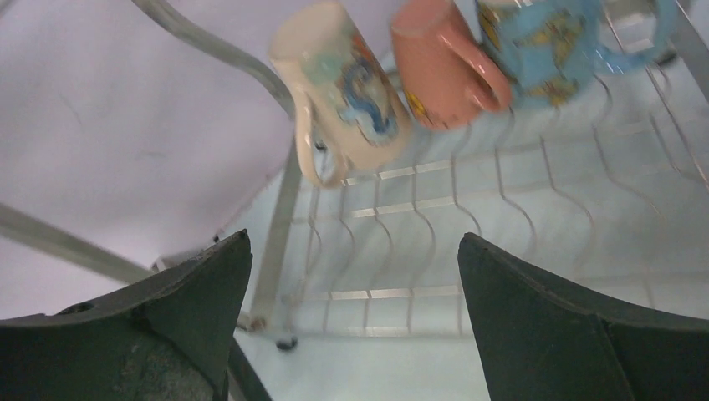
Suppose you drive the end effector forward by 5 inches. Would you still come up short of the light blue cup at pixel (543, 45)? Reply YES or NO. YES
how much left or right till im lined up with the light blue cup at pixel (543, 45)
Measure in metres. 0.139 metres right
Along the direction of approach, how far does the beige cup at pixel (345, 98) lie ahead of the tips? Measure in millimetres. 180 millimetres
